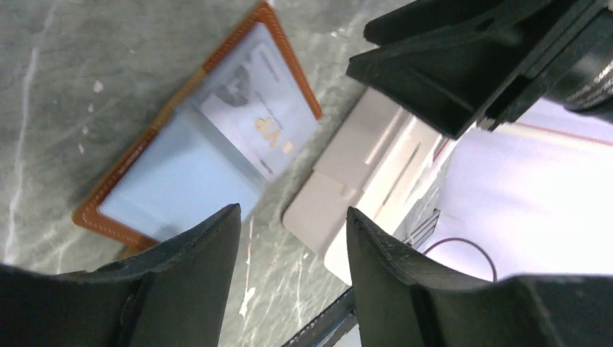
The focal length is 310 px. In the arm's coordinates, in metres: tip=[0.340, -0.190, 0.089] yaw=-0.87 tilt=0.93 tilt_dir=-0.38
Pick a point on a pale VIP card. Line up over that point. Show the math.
Pale VIP card: at (254, 106)
Spot straight below the gripper: (208, 168)
Gap right in the image: about 0.034 m
Gap up in the image: about 0.031 m
Image right, in the arm's axes = (cos(yaw), sin(yaw)) = (cos(-0.87), sin(-0.87)) = (0.645, -0.764)
Image up, in the arm's axes = (-sin(yaw), cos(yaw)) = (0.764, 0.645)
Move = gap right * image right + gap up * image up = 0.034 * (0.645, -0.764) + 0.031 * (0.764, 0.645) = (0.046, -0.006) m
Target = tip + move = (0.340, -0.190) + (0.046, -0.006) = (0.386, -0.196) m
Length of the move = sqrt(0.046^2 + (-0.006)^2) = 0.046 m
Lined up before moving (within 0.02 m)? 0.046 >= 0.02, so no
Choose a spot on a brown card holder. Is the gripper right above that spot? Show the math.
Brown card holder: at (88, 218)
Spot straight below the gripper: (208, 168)
Gap right in the image: about -0.066 m
Gap up in the image: about -0.005 m
Image right, in the arm's axes = (cos(yaw), sin(yaw)) = (cos(-0.87), sin(-0.87)) = (0.645, -0.764)
Image up, in the arm's axes = (-sin(yaw), cos(yaw)) = (0.764, 0.645)
Move = gap right * image right + gap up * image up = -0.066 * (0.645, -0.764) + (-0.005) * (0.764, 0.645) = (-0.046, 0.047) m
Target = tip + move = (0.340, -0.190) + (-0.046, 0.047) = (0.294, -0.143) m
Length of the move = sqrt((-0.046)^2 + 0.047^2) = 0.066 m
Lined up (within 0.02 m)? 0.066 >= 0.02, so no
